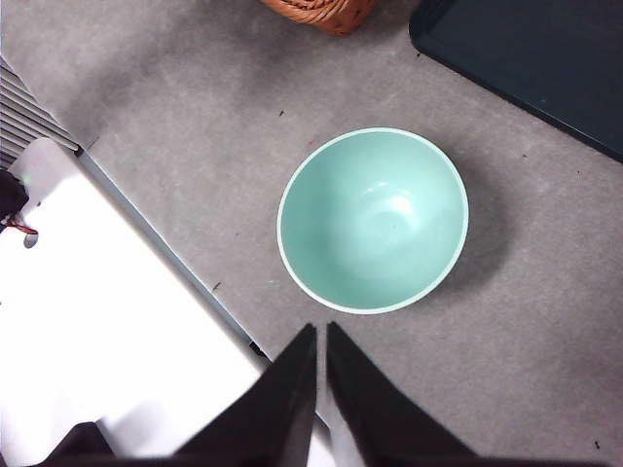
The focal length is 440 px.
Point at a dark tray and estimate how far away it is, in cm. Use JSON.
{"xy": [546, 53], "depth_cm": 31.2}
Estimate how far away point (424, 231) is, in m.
0.30
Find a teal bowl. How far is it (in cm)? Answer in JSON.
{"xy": [373, 214], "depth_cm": 32.3}
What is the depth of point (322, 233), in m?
0.32
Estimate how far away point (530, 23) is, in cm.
32.3
